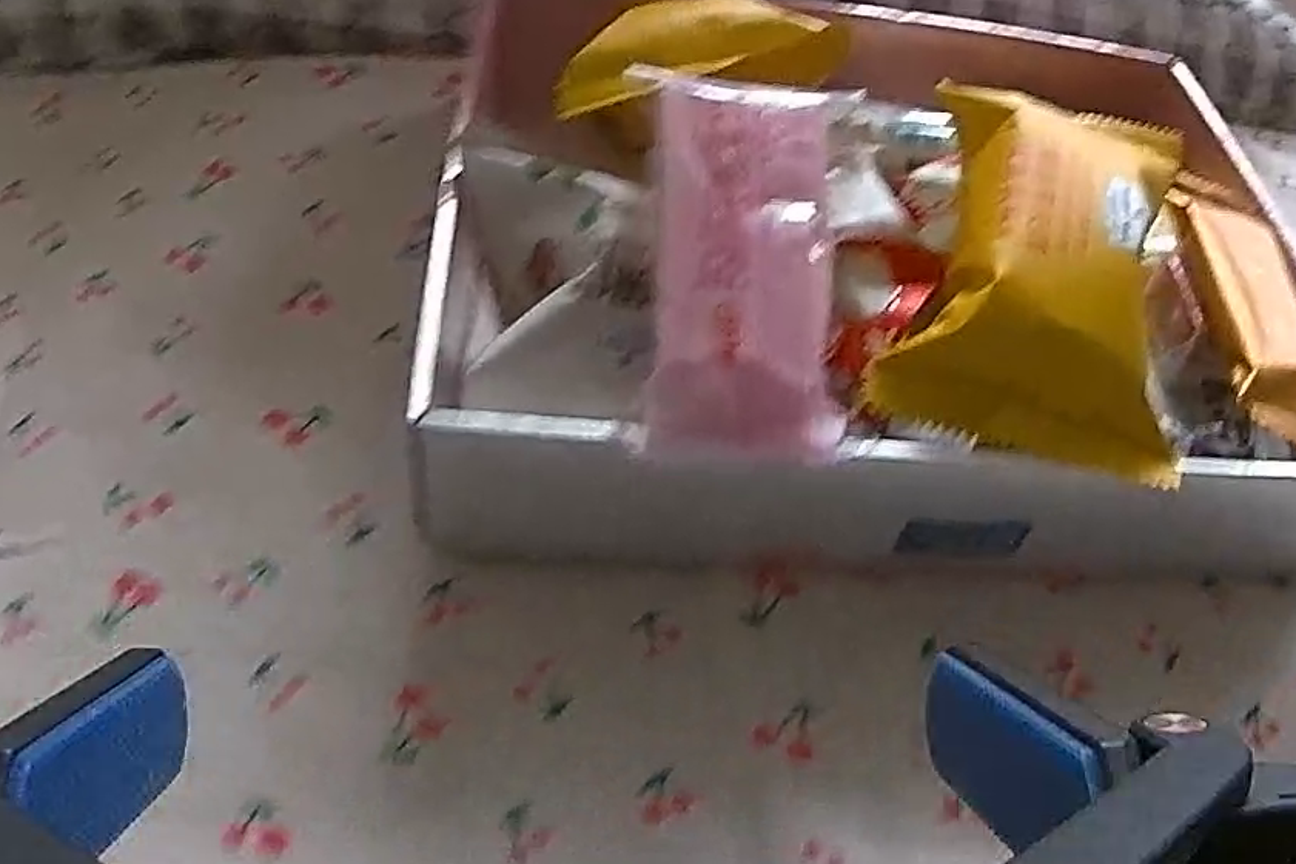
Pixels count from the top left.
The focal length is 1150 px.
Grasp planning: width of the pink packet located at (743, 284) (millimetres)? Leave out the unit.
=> 36
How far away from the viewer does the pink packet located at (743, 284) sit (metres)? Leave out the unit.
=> 0.227
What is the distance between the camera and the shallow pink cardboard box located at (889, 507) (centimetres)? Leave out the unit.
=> 24.4
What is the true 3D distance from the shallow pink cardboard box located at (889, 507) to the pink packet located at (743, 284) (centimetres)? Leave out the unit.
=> 6.2
